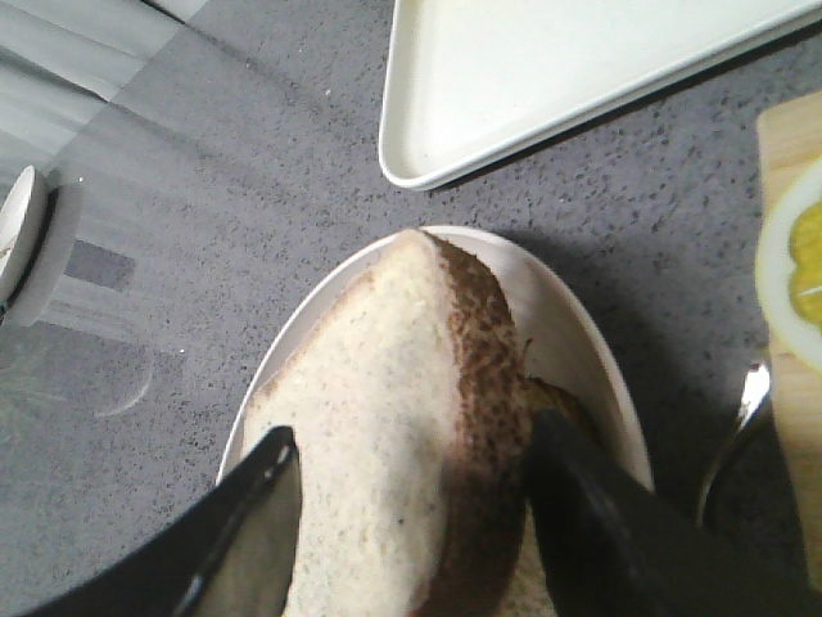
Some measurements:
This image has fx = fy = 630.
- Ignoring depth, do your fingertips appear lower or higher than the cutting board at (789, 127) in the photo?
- lower
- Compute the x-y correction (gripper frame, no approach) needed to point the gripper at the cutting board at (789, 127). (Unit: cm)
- 9 cm right, 5 cm up
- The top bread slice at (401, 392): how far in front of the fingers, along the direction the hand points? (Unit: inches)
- roughly 1 in
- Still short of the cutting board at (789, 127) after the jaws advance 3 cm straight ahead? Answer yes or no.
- yes
